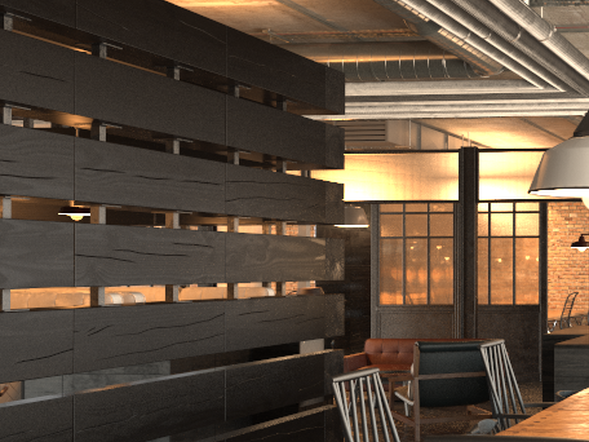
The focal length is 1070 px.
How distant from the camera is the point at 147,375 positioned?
6104 mm

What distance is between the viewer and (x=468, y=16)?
6.03 metres

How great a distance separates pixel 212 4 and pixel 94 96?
90.2 inches

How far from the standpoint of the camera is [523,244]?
43.1 feet

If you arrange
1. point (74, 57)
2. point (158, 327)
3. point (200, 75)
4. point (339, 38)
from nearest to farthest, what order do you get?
point (74, 57), point (158, 327), point (200, 75), point (339, 38)

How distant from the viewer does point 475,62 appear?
736 cm

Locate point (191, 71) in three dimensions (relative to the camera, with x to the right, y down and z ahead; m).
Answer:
(-0.51, -0.81, 6.58)

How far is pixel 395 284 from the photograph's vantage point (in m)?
13.9

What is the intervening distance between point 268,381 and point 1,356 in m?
2.14

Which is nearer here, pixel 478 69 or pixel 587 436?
pixel 587 436

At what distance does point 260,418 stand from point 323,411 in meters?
0.72

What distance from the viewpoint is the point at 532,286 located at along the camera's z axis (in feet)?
42.9

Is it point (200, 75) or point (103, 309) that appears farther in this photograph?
point (200, 75)

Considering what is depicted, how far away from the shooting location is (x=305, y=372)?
745 centimetres

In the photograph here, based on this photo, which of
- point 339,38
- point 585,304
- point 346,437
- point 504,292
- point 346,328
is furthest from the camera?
point 346,328

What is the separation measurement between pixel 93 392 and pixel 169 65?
1.80 metres

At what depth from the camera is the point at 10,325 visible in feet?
17.1

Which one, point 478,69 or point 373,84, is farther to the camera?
point 373,84

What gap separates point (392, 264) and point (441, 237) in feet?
2.33

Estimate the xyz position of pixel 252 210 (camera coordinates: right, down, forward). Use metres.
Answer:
(-0.22, -0.06, 6.91)

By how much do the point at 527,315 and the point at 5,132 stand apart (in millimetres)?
8833

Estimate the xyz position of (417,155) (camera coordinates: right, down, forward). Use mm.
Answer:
(1311, -749, 12668)

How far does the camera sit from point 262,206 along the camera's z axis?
7013mm
